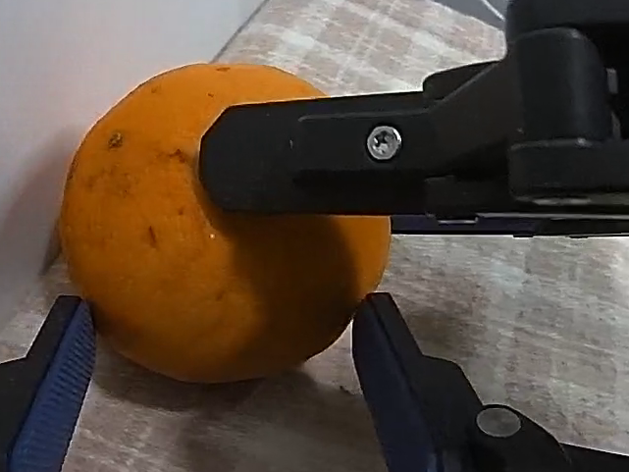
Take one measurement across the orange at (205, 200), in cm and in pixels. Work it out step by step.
True span ≈ 6.7 cm
Edges: (145, 82), (290, 369)
Span in the image = sqrt((290 - 145)^2 + (369 - 82)^2) = 322 px
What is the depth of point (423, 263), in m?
0.172
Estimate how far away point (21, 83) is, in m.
0.112
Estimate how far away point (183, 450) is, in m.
0.121
